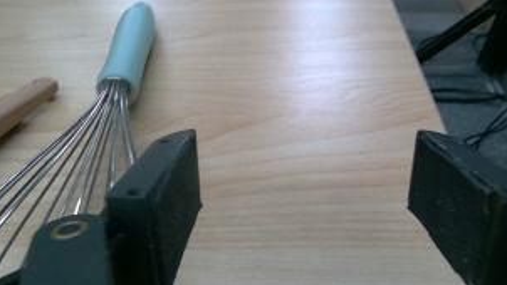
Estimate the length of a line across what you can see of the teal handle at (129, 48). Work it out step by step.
True size ≈ 2.2 cm
Edge pixels: (111, 42), (147, 55)
Size in pixels = √((147 − 111)² + (55 − 42)²) = 38 px
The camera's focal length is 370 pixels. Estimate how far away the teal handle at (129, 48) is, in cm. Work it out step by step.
Depth = focal length × true size / size in pixels = 370 × 2.2 / 38 = 21.4 cm
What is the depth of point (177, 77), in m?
0.239
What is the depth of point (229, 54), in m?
0.259
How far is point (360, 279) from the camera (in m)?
0.142
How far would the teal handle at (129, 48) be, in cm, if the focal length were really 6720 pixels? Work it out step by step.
Depth = focal length × true size / size in pixels = 6720 × 2.2 / 38 = 389.1 cm
